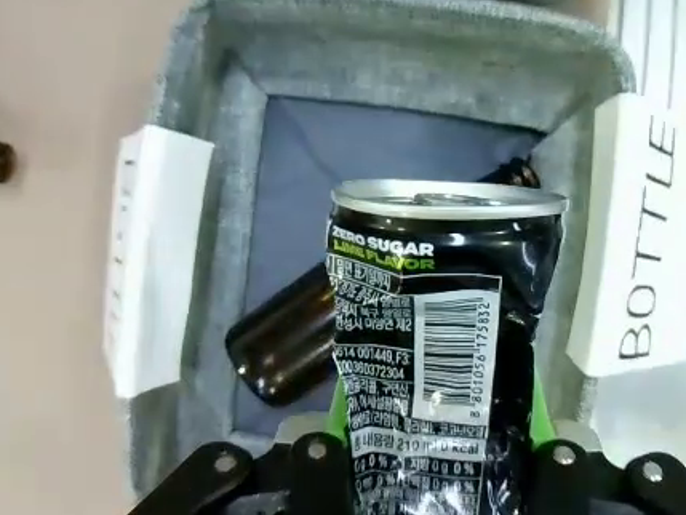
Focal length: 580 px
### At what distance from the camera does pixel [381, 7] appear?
About 25.2 cm.

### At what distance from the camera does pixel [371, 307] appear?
About 10.9 cm.

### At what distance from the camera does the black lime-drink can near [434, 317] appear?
About 10.5 cm.

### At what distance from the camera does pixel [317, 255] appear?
About 34.6 cm.

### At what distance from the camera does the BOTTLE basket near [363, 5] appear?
About 25.3 cm.

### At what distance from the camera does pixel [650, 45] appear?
About 47.8 cm.

